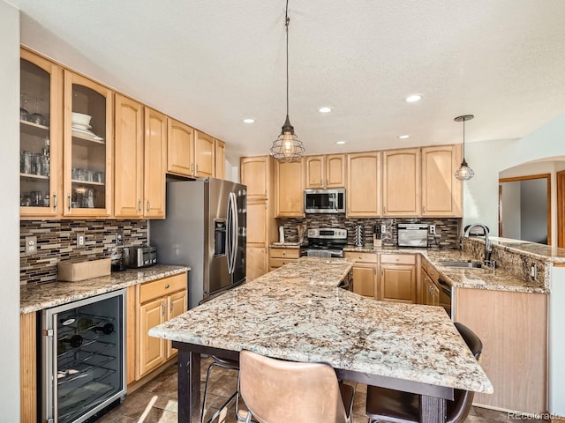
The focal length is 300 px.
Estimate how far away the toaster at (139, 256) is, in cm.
271.7
